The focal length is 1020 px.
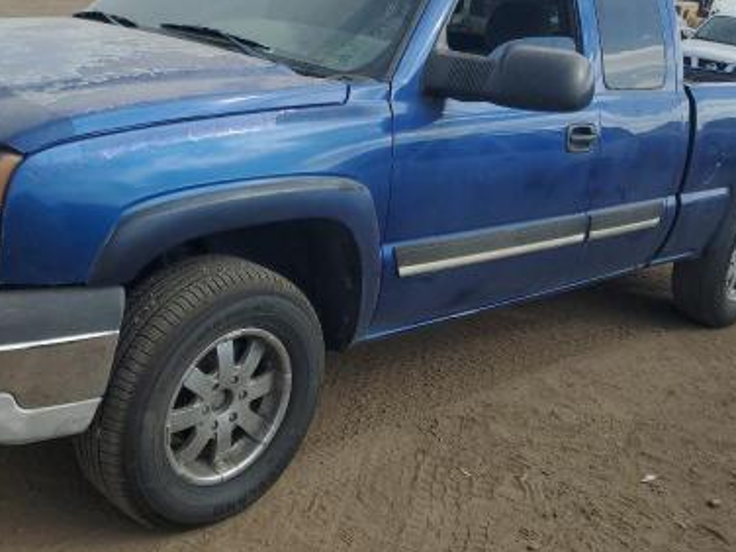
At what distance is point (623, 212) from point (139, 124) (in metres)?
2.48

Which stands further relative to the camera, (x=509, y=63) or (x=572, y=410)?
(x=572, y=410)

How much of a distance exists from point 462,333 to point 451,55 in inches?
80.1

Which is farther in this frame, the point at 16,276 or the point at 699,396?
the point at 699,396

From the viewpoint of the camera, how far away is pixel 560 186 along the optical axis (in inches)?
159

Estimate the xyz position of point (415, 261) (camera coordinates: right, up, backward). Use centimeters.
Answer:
(16, 5, -353)

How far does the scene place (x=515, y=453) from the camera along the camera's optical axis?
397cm

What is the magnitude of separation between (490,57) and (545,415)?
5.54ft

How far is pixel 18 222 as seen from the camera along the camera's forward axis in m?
2.44

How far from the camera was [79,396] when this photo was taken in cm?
261

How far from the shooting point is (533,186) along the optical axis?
3896 millimetres

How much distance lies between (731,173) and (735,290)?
900 millimetres

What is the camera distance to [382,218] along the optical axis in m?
3.34

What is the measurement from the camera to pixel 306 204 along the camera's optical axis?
302cm

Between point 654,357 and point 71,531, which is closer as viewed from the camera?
point 71,531

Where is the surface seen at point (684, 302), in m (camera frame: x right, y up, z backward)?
(1.71, -0.14, -5.75)

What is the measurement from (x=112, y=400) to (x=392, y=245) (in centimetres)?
112

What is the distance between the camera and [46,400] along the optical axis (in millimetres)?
2548

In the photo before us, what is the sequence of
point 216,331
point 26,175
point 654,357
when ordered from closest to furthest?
1. point 26,175
2. point 216,331
3. point 654,357

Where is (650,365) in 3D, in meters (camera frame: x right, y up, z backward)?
(1.36, -0.42, -5.12)

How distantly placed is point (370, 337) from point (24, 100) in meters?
1.48

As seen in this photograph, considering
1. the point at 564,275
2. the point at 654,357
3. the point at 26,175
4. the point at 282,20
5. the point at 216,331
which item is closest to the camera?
the point at 26,175

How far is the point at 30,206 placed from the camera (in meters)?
2.44
